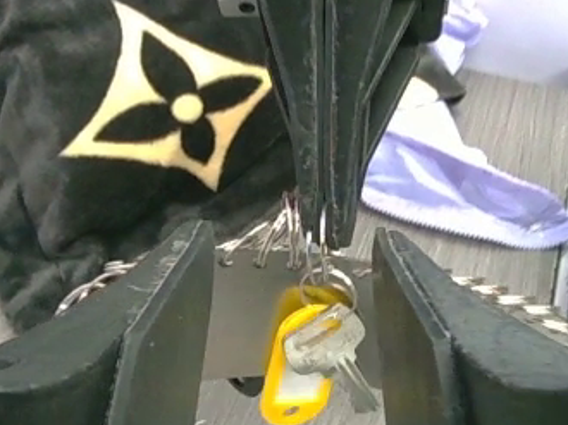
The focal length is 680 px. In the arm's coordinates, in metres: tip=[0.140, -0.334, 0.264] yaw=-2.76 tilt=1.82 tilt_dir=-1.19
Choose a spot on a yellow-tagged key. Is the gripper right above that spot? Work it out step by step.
Yellow-tagged key: pixel (303, 369)
Going straight down, the gripper lands: below the picture
Error right in the picture ≈ 0.004 m
Error up in the picture ≈ 0.010 m
Picture right, in the arm's axes = (cos(yaw), sin(yaw)) = (cos(-2.76), sin(-2.76)) = (-0.928, -0.372)
Picture up, in the arm's axes = (-sin(yaw), cos(yaw)) = (0.372, -0.928)
Move = error right · picture right + error up · picture up = 0.004 · (-0.928, -0.372) + 0.010 · (0.372, -0.928) = (0.000, -0.011) m
Target = tip + move = (0.140, -0.334) + (0.000, -0.011) = (0.140, -0.345) m
Length of the move = √(0.000² + (-0.011)²) = 0.011 m
Lined up (within 0.02 m)? 0.011 < 0.02, so yes
